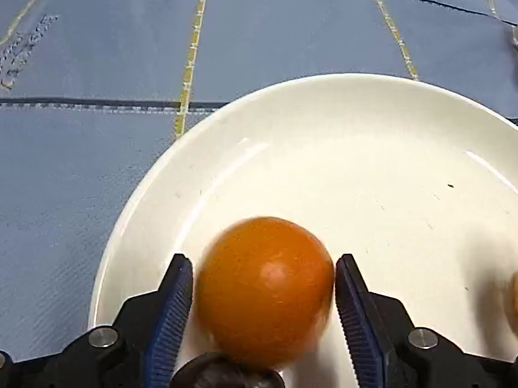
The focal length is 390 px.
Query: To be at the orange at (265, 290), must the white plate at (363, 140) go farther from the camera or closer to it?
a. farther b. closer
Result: b.
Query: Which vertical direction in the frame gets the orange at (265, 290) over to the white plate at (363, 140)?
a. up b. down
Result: a.
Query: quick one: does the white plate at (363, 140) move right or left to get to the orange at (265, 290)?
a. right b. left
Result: b.
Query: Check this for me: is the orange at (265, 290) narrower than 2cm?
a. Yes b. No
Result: b.
